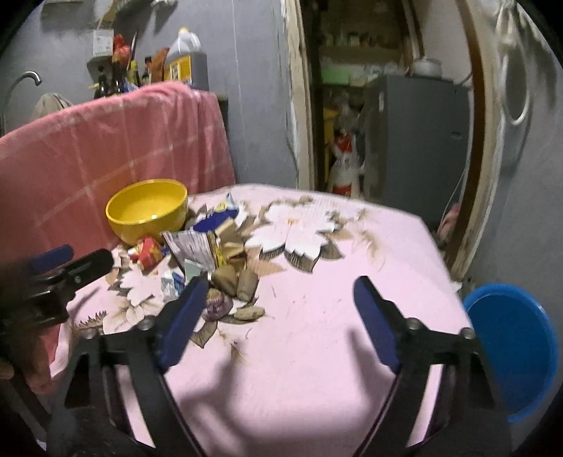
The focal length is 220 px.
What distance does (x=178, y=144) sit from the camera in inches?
16.29

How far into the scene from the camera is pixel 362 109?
125.1cm

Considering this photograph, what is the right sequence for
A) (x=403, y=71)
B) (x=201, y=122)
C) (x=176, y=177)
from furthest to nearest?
(x=403, y=71), (x=201, y=122), (x=176, y=177)

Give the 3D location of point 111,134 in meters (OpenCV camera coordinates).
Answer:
(-0.271, -0.144, 0.253)

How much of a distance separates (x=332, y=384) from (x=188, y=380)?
10.3cm

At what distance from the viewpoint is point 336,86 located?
1.425m

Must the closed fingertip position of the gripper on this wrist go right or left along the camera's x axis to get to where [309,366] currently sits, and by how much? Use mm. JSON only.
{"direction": "right", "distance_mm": 22}

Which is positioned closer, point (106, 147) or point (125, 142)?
point (106, 147)

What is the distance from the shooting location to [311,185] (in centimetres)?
72.7

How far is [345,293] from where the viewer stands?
17.9 centimetres

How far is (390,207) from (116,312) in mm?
1164

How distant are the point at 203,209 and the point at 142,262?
0.153m

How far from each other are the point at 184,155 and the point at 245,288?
36.9 centimetres

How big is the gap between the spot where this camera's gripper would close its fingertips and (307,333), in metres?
0.061

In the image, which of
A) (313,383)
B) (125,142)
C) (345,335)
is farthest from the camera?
(125,142)

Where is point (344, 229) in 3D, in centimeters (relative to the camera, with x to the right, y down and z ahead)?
(7.8, 0.6, 24.5)

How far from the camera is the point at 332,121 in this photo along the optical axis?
1.388 metres

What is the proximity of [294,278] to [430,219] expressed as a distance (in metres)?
1.144

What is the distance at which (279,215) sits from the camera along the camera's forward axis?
11.34 inches

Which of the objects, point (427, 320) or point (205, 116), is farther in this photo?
point (205, 116)

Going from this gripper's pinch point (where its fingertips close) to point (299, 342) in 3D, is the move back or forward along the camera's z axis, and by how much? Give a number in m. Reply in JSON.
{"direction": "forward", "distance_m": 0.019}

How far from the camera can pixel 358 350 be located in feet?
0.426

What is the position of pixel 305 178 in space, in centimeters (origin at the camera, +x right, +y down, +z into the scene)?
(9.3, -14.8, 69.6)

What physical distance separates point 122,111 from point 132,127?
38 millimetres

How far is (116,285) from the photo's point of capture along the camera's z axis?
0.207 metres

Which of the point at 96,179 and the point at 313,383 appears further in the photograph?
the point at 96,179

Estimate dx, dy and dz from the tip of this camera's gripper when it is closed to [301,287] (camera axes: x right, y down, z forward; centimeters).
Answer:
(2.2, 2.4, 7.0)
